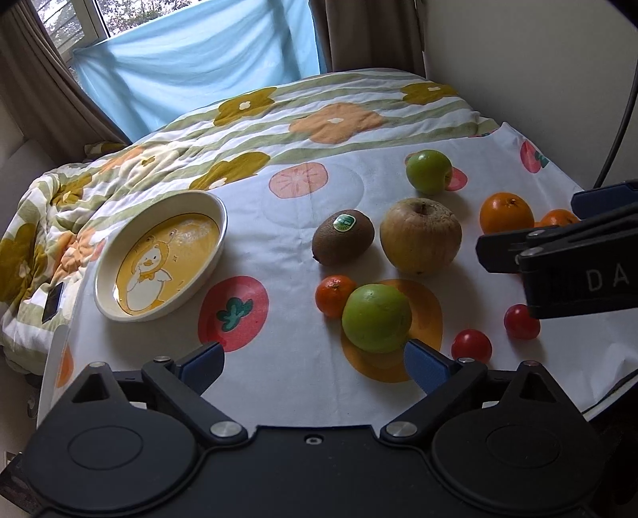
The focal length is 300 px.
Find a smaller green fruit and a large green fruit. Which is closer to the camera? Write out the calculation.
Smaller green fruit: at (428, 168), depth: about 29.7 cm
Large green fruit: at (377, 313), depth: about 20.8 cm
Comparison: 20.8 < 29.7
Closer to the camera: large green fruit
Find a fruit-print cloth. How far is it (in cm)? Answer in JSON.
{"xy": [291, 371], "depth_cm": 23.7}
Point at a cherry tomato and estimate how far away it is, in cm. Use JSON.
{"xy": [470, 342], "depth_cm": 19.8}
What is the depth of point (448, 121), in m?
0.711
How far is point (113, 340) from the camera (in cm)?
28.7
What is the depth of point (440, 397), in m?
0.073
